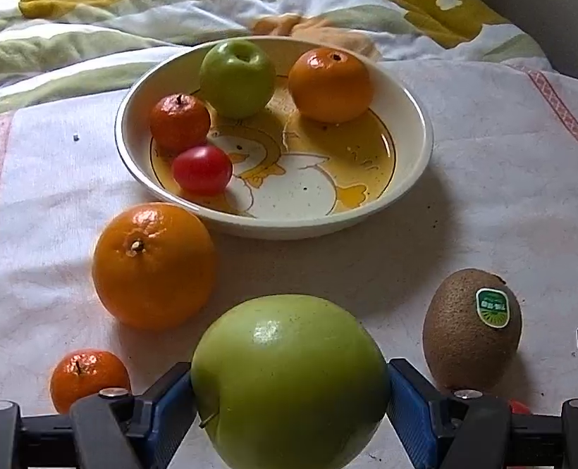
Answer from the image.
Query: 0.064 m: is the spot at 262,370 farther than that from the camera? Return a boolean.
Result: true
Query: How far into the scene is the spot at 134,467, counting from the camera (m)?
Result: 0.075 m
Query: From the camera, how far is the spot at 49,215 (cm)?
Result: 30.1 cm
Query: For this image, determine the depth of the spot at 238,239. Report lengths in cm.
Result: 29.7 cm
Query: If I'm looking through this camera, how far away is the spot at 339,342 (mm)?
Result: 124 mm
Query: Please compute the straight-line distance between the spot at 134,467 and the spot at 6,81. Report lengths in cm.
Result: 81.3 cm
